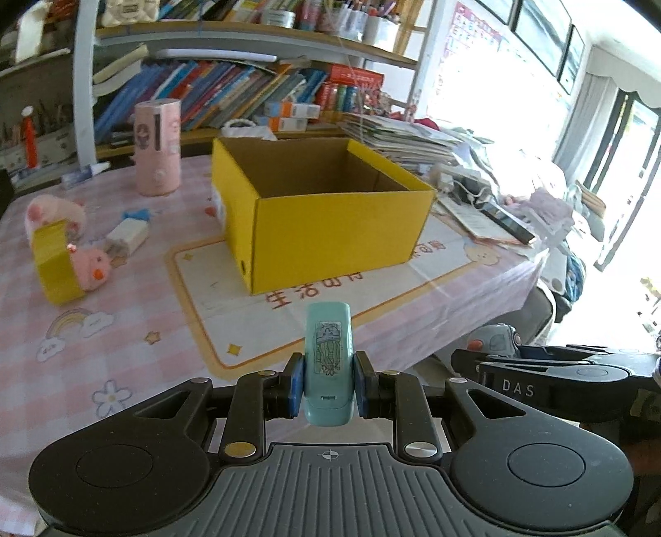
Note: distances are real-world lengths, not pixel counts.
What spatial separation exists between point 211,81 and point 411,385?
0.79 m

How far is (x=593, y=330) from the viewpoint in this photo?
5.578ft

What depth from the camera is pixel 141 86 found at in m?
0.50

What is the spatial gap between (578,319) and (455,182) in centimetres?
192.4

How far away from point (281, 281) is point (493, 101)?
1.93 m

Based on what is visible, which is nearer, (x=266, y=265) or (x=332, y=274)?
(x=266, y=265)

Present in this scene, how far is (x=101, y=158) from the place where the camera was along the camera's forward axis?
1.646 feet

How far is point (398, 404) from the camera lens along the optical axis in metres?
0.08

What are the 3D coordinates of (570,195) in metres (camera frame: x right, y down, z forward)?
(2.454, -0.928, 2.382)

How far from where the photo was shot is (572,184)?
244.9 centimetres

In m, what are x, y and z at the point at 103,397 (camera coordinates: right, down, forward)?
(-0.195, 0.096, 0.197)

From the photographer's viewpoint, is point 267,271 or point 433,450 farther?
point 267,271

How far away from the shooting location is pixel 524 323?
784 millimetres

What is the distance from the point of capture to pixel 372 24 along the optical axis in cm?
59.7

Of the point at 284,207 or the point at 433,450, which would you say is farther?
the point at 284,207

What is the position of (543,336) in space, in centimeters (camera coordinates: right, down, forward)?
(69.8, 16.6, 83.8)

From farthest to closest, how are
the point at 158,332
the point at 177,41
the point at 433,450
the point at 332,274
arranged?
1. the point at 177,41
2. the point at 332,274
3. the point at 158,332
4. the point at 433,450

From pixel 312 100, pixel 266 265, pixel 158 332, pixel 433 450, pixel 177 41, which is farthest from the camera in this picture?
pixel 312 100

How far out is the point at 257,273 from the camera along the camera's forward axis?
311 millimetres

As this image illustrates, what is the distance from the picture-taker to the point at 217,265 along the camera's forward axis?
1.157ft

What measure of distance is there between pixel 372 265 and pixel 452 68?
1.42m

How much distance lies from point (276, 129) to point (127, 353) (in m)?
0.68

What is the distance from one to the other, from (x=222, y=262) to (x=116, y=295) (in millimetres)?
138
